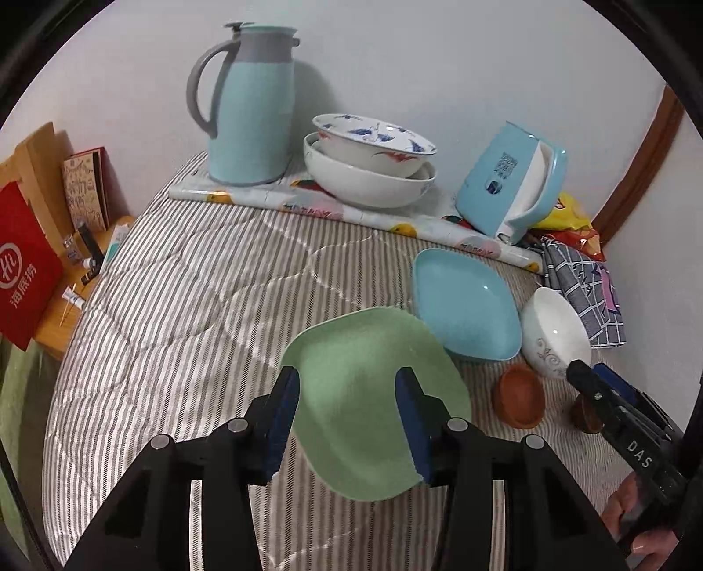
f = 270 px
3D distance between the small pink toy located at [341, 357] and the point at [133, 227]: can't see any small pink toy
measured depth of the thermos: 0.253 m
